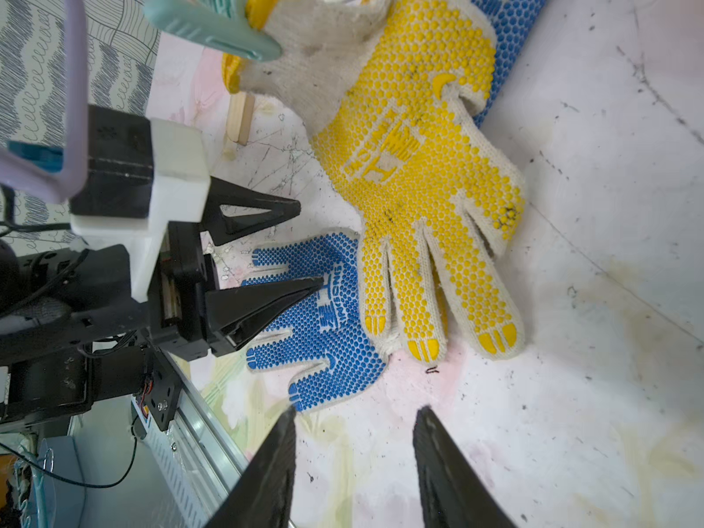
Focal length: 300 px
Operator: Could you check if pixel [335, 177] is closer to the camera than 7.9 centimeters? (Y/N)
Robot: N.
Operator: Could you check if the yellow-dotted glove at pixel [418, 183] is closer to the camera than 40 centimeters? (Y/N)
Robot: Y.
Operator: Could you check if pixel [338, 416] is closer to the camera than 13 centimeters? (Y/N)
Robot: N.
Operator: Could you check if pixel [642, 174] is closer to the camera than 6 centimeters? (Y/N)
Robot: N.
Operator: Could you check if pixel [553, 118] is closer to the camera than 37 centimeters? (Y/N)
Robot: Y.
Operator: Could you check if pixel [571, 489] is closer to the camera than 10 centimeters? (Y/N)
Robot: N.
